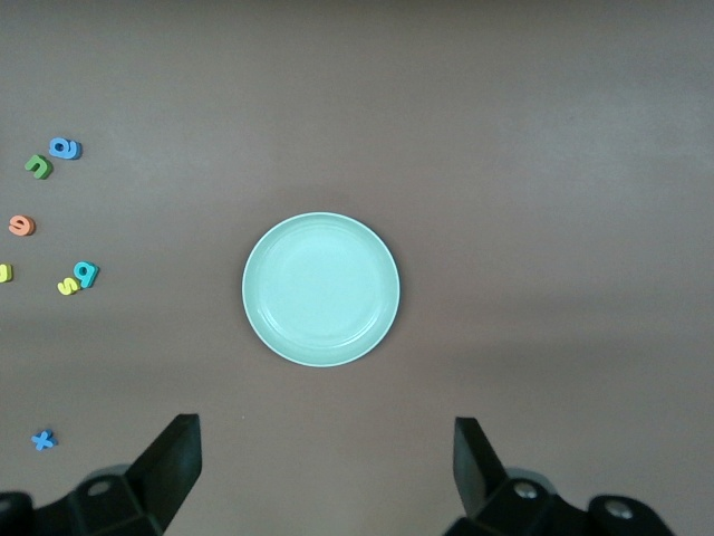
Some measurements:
Please give the three-axis offset from the jaws to the green plate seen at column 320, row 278. Answer in cm.
=> 3.6 left, 0.2 up and 40.1 forward
